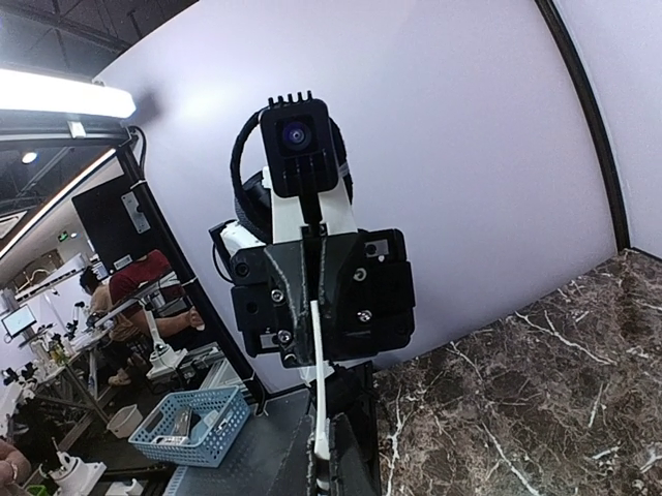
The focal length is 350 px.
Of pixel column 493, row 100 and pixel column 293, row 157, the camera is farther from pixel column 493, row 100.
In this photo, of pixel column 464, row 100 and pixel column 136, row 224, the more distant one is pixel column 136, row 224.
The actual distance between pixel column 493, row 100 and pixel column 625, row 233 is close to 48.9 cm.
Pixel column 345, row 119 appears at a camera distance of 67.6 cm.
